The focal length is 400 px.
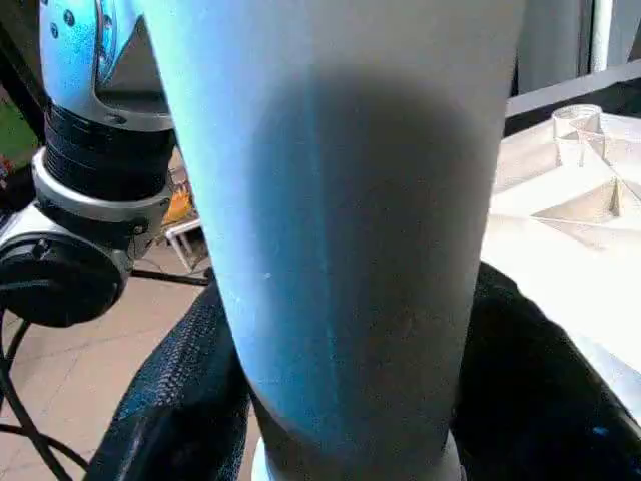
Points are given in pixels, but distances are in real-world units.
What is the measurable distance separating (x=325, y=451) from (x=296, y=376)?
21 mm

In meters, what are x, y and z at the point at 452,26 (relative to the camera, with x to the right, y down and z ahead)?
(0.014, -0.022, 0.040)

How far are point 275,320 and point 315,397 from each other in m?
0.017

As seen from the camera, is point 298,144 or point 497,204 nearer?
point 298,144

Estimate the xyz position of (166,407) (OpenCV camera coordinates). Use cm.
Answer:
(-2.2, 2.4, 5.9)

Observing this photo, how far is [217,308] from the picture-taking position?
0.255 feet

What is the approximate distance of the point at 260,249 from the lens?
54 millimetres

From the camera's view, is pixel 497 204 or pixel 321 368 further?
pixel 497 204

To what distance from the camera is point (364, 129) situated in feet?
0.144

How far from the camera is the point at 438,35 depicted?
4.1cm

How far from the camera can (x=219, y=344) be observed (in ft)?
0.231

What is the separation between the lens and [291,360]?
63 millimetres

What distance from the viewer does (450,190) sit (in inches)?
2.00

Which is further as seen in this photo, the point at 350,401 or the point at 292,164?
the point at 350,401

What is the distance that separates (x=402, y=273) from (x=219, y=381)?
0.116 feet

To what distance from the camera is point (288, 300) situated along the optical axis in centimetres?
5.7
